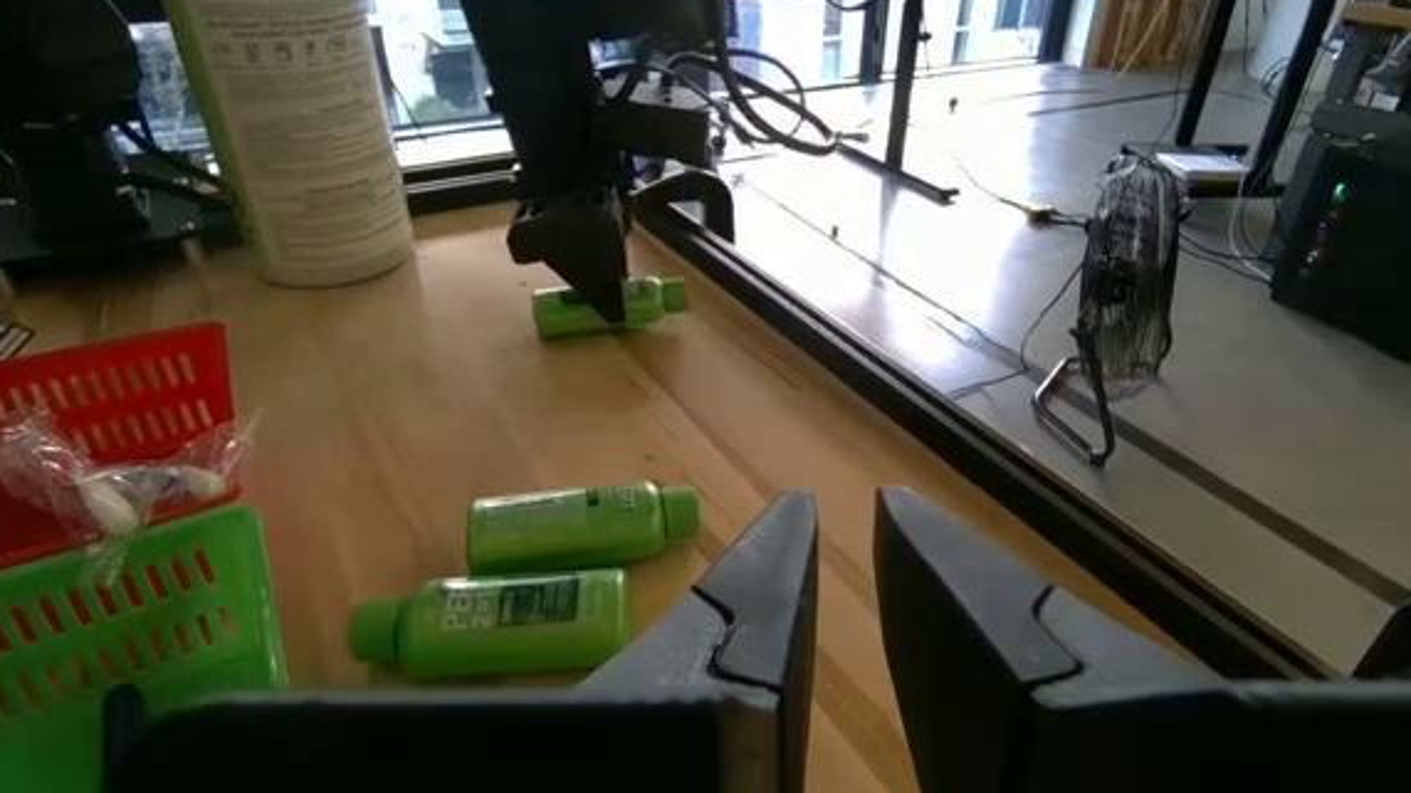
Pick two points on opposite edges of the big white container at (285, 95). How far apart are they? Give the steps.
Physical size ≈ 10.5 cm
Edge pixels: (207, 123), (376, 68)
Size in pixels = √((376 − 207)² + (123 − 68)²) = 178 px
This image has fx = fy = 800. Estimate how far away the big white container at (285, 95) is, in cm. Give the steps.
Depth = focal length × physical size ÷ size in pixels = 800 × 10.5 ÷ 178 = 47.2 cm
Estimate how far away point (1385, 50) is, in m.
2.571
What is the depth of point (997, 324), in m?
2.313
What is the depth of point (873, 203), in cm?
311.1
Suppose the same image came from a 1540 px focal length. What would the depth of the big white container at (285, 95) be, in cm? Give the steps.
Depth = focal length × physical size ÷ size in pixels = 1540 × 10.5 ÷ 178 = 90.8 cm
